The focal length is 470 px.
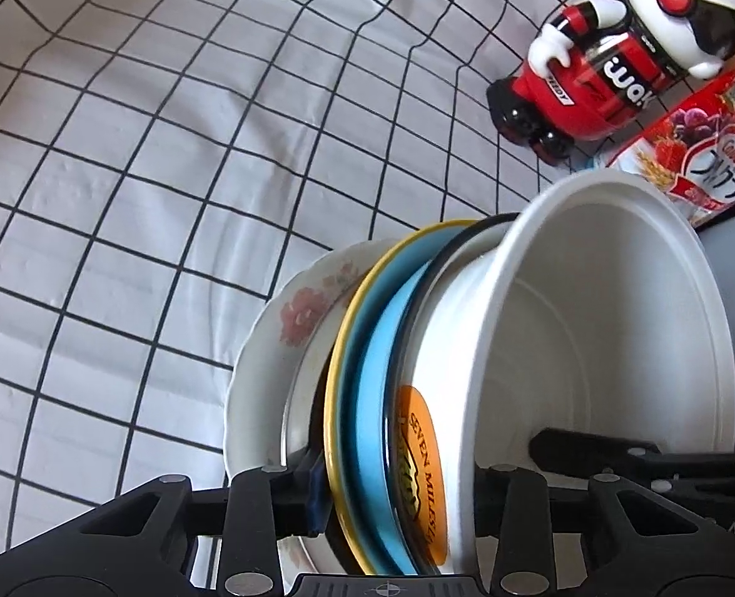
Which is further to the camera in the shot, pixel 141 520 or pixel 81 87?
pixel 81 87

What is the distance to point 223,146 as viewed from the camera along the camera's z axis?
0.811ft

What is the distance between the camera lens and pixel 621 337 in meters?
0.162

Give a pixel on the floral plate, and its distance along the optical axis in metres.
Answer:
(285, 323), 0.191 metres

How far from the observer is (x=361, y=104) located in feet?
1.013

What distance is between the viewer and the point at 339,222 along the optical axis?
0.269 metres

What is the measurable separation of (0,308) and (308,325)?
14.8 cm

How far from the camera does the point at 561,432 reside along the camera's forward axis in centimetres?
16.4

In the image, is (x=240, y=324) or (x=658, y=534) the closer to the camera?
(x=658, y=534)

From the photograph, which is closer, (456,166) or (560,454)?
(560,454)

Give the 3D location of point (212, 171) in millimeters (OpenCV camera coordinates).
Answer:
(-84, -70, 240)

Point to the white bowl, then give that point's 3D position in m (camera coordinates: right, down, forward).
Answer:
[604,329], at (0.091, 0.011, 0.164)

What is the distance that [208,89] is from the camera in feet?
0.832

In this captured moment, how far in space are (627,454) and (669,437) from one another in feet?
0.084

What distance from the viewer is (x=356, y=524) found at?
0.333 feet

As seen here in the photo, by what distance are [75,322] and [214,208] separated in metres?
0.093

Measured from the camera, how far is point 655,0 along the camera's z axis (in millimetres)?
225

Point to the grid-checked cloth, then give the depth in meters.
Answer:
[104, 185], 0.208 meters

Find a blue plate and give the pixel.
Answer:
(376, 385)

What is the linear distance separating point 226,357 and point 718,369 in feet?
0.693

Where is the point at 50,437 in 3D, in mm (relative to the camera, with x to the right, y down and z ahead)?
(-139, 57, 164)

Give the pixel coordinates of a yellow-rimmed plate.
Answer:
(344, 360)
